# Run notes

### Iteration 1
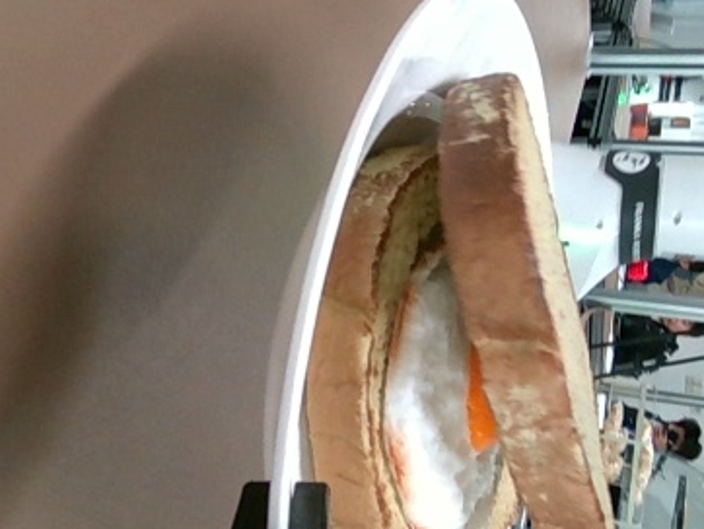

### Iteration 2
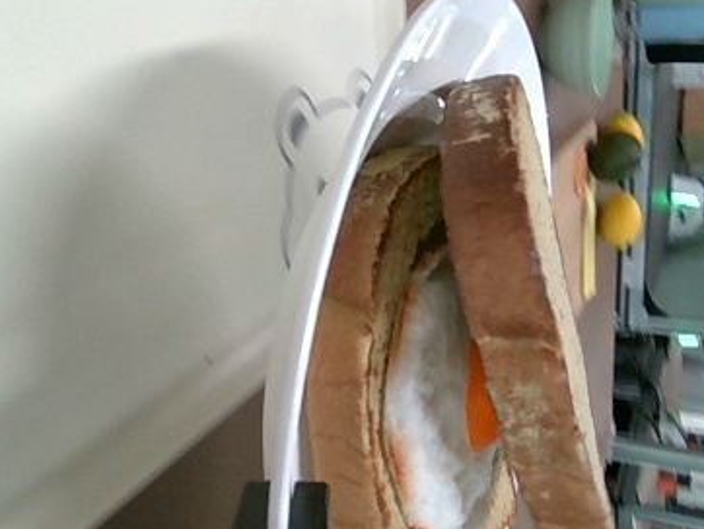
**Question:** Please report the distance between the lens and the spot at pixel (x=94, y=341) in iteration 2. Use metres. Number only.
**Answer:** 0.244

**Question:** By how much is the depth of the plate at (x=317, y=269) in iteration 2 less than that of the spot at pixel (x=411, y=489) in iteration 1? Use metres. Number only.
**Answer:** 0.050

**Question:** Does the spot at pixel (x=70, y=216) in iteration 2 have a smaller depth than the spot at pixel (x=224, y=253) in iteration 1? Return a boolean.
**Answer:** True

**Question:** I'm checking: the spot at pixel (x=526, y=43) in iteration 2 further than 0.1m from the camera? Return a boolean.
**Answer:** True

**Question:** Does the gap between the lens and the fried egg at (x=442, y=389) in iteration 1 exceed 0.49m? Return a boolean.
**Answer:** False

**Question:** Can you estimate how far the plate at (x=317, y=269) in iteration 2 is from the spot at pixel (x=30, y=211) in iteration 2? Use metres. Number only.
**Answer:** 0.116

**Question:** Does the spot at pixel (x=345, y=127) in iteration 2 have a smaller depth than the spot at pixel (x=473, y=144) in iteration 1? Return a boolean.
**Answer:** False

